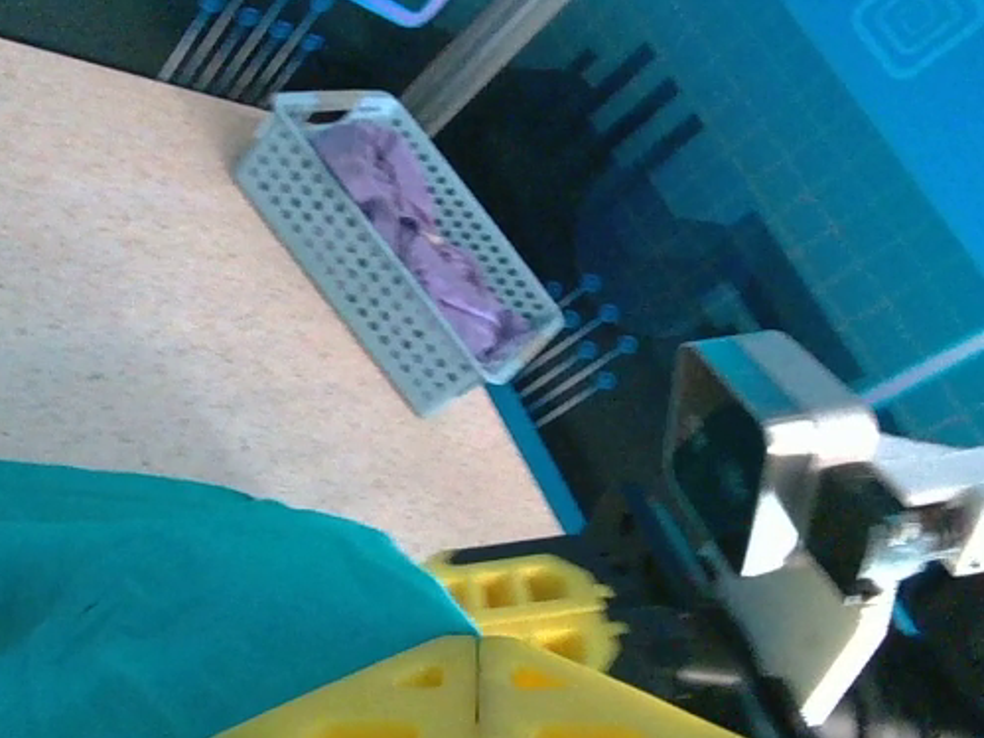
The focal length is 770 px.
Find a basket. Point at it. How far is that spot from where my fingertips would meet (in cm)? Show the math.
Where the fingertips would meet: pixel (477, 679), depth ≈ 9.3 cm
Basket: pixel (284, 180), depth ≈ 62.9 cm
Ahead = object depth − fingertip depth = 62.9 − 9.3 = 53.6 cm
Right of the fingertips ≈ -15.1 cm
Down from the fingertips ≈ -21.2 cm
Total distance = √(ahead² + right² + down²) = √(53.6² + (-15.1)² + (-21.2)²) = 59.6 cm
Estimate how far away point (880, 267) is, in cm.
62.7
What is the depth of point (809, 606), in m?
0.163
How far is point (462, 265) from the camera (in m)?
0.774
